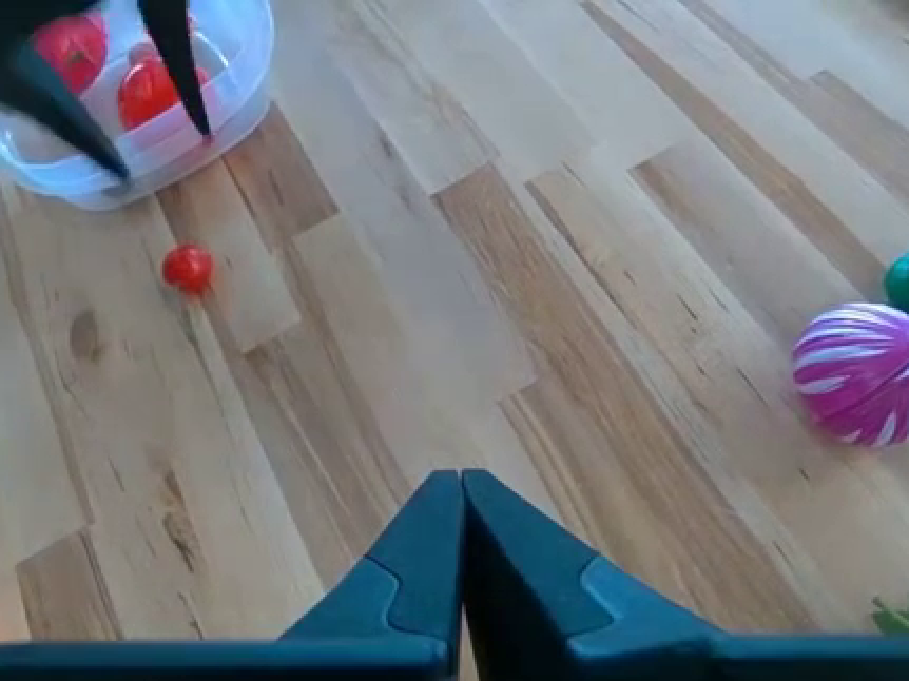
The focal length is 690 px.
Compared with panning left, does panning the camera right carry less or more chance of the magenta-pink striped toy ball blocking the middle of the view? More.
In image pixel coordinates, with x growing rightward, does the magenta-pink striped toy ball have a larger x value than the red tomato @ 188,264? Yes.
If someone slid the red tomato @ 188,264 farther out on the gripper's same side, would it move right or left as seen by the camera? Left.
Would a camera move just long enough to touch the red tomato @ 188,264 be too short to touch the magenta-pink striped toy ball? No.
If a sonar at the camera pinged, whose echo would come back first, the red tomato @ 188,264 or the magenta-pink striped toy ball? The magenta-pink striped toy ball.
